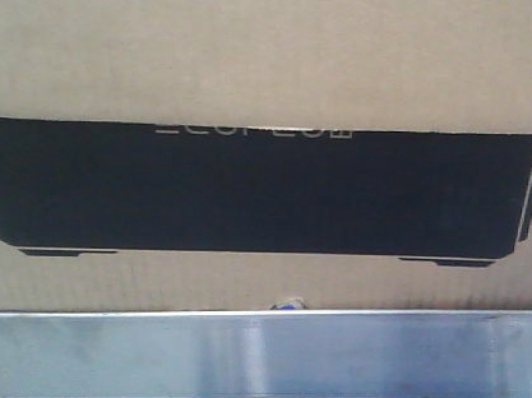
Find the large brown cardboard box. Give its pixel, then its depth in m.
(226, 83), 0.240 m
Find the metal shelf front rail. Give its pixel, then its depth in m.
(195, 366), 0.337 m
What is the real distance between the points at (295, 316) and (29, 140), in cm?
14.7
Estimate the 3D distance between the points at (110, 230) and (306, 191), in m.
0.095
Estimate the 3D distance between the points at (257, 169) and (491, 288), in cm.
13.2
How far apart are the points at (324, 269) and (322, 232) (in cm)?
2.2
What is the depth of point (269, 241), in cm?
29.8
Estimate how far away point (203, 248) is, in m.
0.299
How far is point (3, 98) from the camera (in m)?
0.243
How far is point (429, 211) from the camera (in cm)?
29.0
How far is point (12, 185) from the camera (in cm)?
28.0
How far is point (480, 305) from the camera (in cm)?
31.8
